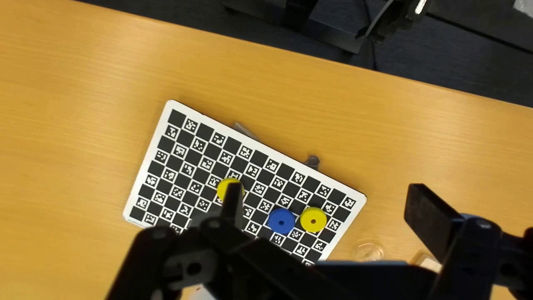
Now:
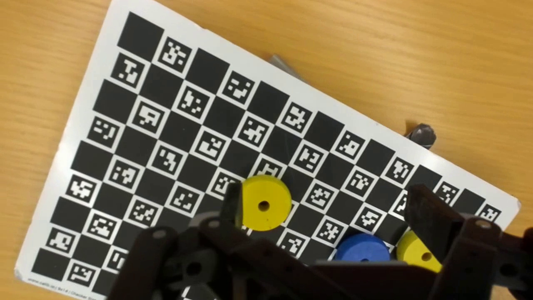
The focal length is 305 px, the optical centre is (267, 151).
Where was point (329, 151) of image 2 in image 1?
[262, 168]
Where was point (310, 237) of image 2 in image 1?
[256, 208]
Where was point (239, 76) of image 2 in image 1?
[218, 134]
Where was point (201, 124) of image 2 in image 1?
[202, 154]
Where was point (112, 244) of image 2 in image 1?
[164, 206]
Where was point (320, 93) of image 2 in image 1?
[256, 142]
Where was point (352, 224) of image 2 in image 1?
[276, 203]
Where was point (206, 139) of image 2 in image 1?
[204, 160]
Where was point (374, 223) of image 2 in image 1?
[287, 203]
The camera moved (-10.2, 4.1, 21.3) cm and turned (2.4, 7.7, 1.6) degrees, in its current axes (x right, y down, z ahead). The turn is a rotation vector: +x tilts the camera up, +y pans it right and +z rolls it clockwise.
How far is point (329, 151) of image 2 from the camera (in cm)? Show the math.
Match in image 1: (262, 168)
Lens distortion: small
Corrected for the turn = (262, 168) rotated by (-2.4, -7.7, -1.6) degrees = (221, 182)
Shift in x = 221 − 329 = -108 px
Pixels from centre = 221 − 267 = -46 px
Depth = (focal length × move right − pixels from centre × move ahead) / shift = (305 × (-10.2) − (-46) × 21.3) / (-108) = (-3111 − (-979.8)) / (-108) = -2131.2 / (-108) = 19.7 cm
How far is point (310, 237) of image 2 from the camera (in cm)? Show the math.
Match in image 1: (256, 208)
Lens distortion: small
Corrected for the turn = (256, 208) rotated by (-2.4, -7.7, -1.6) degrees = (216, 223)
Shift in x = 216 − 310 = -94 px
Pixels from centre = 216 − 267 = -51 px
Depth = (focal length × move right − pixels from centre × move ahead) / shift = (305 × (-10.2) − (-51) × 21.3) / (-94) = (-3111 − (-1086.3)) / (-94) = -2024.7 / (-94) = 21.5 cm
